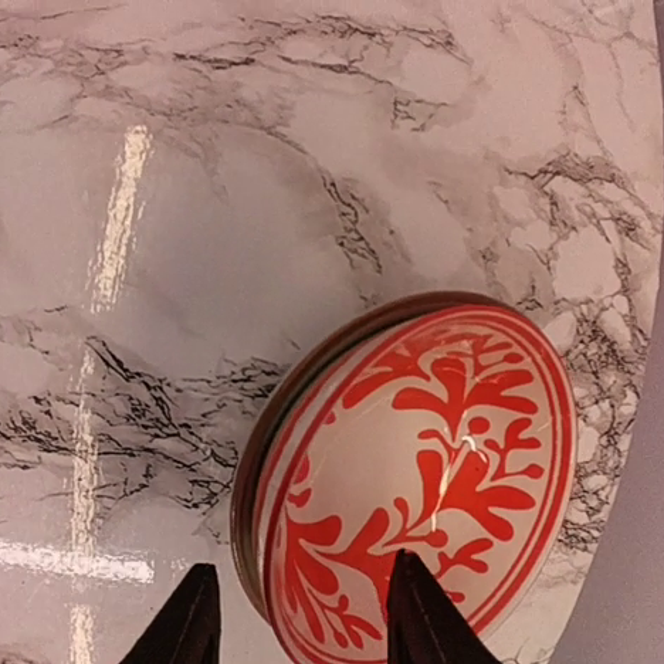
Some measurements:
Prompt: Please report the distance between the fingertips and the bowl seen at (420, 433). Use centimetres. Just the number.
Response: 8.7

